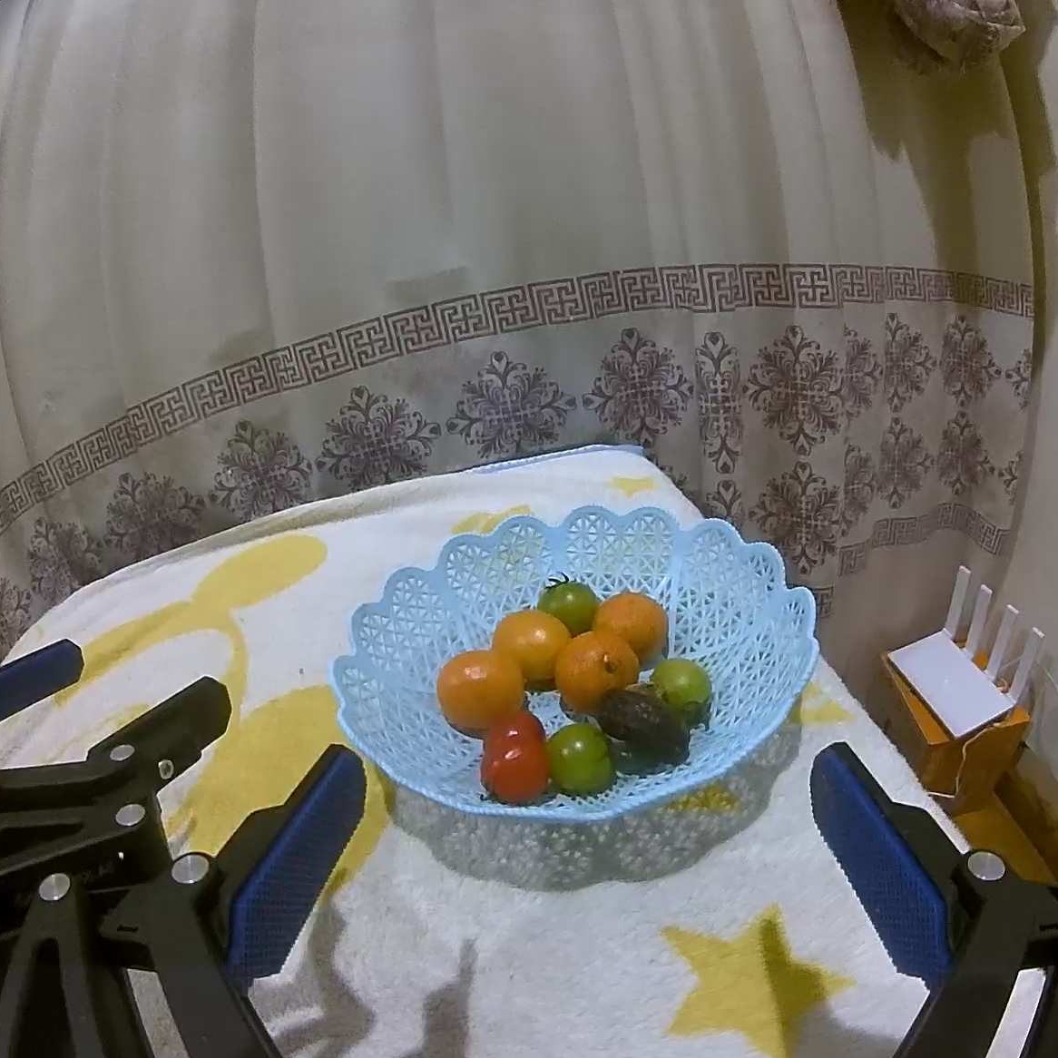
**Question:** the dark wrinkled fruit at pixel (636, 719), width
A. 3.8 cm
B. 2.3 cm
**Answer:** B.

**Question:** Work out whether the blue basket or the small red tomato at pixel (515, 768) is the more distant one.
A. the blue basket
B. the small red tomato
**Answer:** A.

